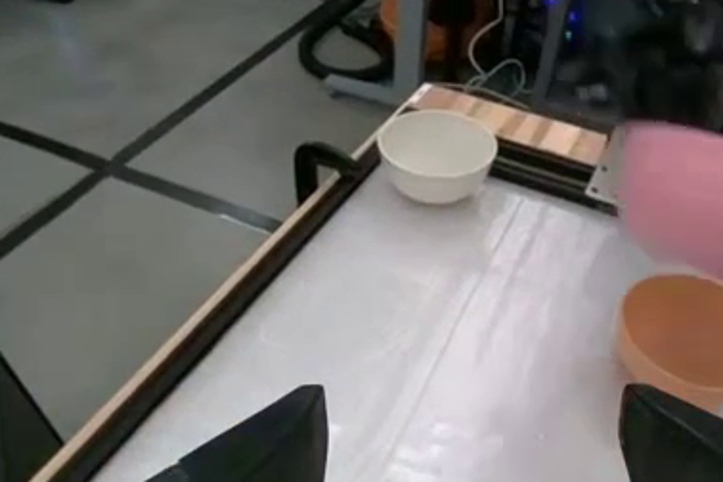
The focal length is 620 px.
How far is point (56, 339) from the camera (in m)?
1.655
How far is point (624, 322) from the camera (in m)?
0.609
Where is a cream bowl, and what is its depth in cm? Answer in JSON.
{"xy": [435, 155], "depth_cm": 86.0}
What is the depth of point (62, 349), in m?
1.637
